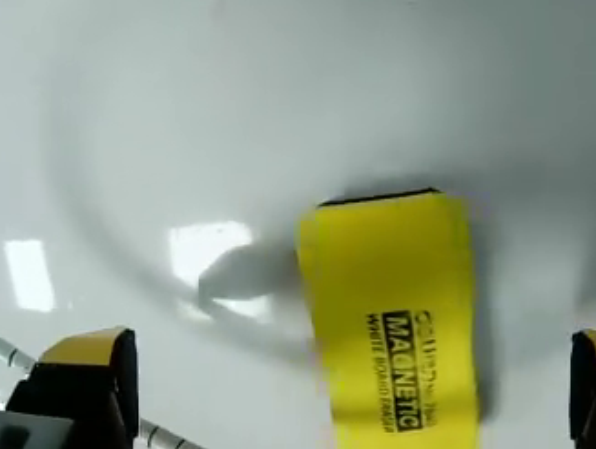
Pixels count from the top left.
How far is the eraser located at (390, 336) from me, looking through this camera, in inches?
4.2in.
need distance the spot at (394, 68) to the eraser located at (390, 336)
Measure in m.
0.088m.
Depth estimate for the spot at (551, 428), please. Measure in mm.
128mm.
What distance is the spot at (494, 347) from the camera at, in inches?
5.0in.
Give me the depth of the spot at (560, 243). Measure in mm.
117mm.
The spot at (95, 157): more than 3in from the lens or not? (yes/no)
Yes.
